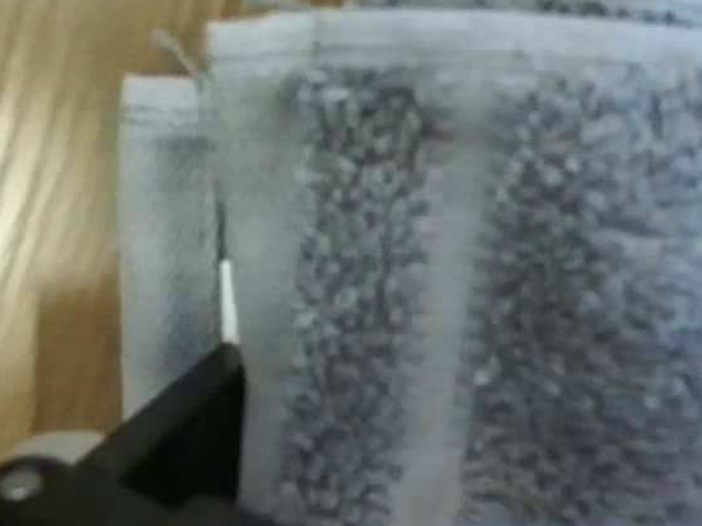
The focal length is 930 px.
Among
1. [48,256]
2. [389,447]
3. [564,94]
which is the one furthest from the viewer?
[48,256]

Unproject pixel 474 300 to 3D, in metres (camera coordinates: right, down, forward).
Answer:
(0.017, 0.005, 0.130)

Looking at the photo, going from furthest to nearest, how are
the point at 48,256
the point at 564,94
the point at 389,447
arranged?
the point at 48,256, the point at 564,94, the point at 389,447

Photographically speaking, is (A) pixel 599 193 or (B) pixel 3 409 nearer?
(A) pixel 599 193

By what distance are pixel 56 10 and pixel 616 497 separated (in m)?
0.109

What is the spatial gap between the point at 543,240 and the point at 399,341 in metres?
0.024

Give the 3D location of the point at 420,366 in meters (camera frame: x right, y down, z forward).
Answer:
(0.010, 0.014, 0.131)

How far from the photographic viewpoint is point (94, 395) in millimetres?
153

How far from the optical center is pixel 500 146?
124 millimetres

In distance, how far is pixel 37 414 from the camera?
0.502 feet

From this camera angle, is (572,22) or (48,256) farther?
(48,256)

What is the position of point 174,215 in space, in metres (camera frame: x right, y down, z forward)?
(-0.026, -0.007, 0.135)

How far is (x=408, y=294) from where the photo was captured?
13.0cm

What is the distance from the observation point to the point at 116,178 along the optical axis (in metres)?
0.145

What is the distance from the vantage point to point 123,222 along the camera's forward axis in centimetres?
13.7

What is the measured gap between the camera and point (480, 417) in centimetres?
13.3

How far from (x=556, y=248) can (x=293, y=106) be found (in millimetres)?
41

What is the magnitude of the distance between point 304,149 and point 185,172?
2.0 cm

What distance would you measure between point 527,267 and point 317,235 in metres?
0.029

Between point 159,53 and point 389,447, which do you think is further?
point 159,53

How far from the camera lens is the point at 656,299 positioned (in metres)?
0.128

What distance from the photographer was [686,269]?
0.425 feet
